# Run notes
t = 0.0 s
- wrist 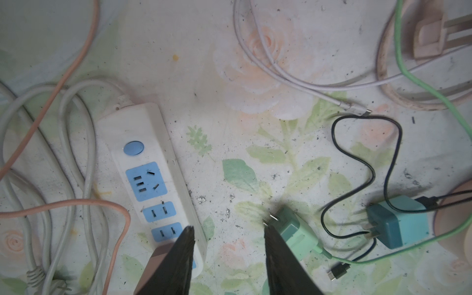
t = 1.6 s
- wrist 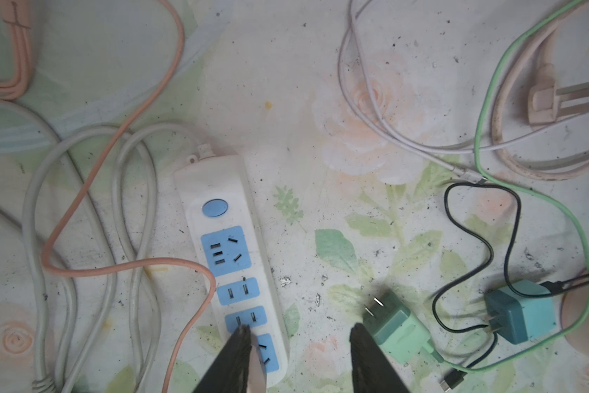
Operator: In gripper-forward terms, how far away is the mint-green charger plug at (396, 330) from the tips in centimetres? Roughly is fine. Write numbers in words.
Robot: eight centimetres
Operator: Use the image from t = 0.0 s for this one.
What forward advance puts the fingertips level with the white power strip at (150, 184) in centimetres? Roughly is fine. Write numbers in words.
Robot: seven centimetres
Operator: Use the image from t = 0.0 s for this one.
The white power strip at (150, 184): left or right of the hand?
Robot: left
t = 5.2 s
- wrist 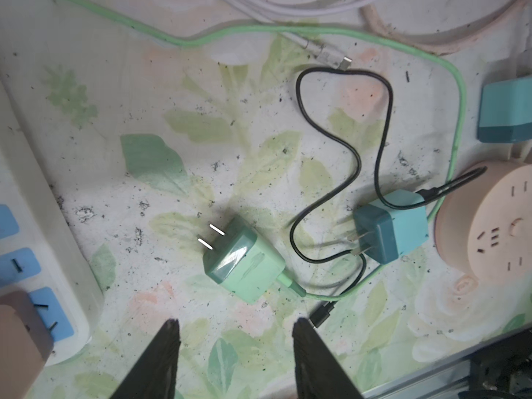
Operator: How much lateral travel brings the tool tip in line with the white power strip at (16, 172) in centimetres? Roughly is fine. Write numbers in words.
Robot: left: eleven centimetres
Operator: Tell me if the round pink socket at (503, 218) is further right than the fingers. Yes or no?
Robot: yes
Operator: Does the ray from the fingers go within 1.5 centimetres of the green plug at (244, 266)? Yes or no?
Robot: no
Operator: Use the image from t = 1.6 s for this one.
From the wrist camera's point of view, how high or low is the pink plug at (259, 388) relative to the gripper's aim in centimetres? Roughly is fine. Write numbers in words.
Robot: down: ten centimetres
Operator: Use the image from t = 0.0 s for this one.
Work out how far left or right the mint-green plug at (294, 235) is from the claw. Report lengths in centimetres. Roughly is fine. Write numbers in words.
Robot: right: seven centimetres
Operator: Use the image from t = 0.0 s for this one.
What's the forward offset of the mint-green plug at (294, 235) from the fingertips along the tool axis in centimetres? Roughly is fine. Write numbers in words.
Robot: six centimetres
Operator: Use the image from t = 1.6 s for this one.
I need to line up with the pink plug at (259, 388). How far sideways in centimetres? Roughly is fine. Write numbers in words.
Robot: left: three centimetres
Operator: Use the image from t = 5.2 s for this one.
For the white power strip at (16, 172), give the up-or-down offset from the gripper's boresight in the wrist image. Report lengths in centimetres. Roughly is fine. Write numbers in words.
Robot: up: four centimetres
